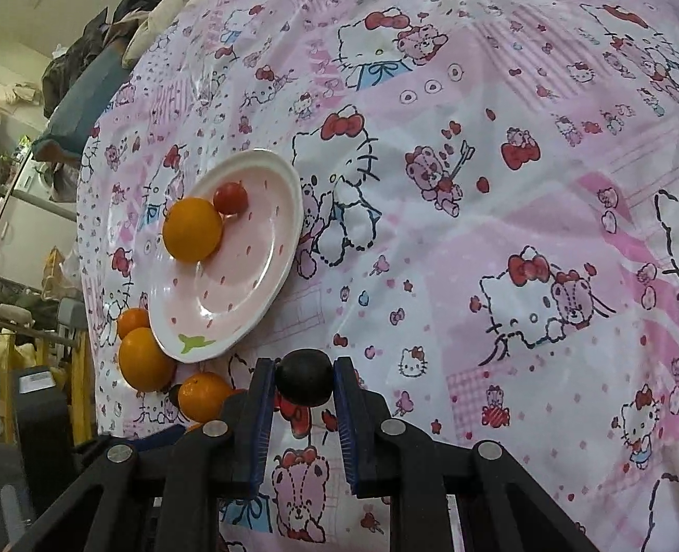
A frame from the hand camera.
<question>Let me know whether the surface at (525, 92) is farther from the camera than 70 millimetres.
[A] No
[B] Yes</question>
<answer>B</answer>
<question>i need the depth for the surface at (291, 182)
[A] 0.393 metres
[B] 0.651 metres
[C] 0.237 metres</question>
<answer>C</answer>
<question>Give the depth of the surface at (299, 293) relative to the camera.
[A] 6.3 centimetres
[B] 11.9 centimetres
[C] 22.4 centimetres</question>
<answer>C</answer>
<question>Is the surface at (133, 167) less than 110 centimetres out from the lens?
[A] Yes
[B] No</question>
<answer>A</answer>
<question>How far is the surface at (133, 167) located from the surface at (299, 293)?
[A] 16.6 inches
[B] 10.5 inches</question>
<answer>A</answer>
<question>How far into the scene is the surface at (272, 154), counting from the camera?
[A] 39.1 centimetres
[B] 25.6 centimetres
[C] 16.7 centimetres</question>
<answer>B</answer>
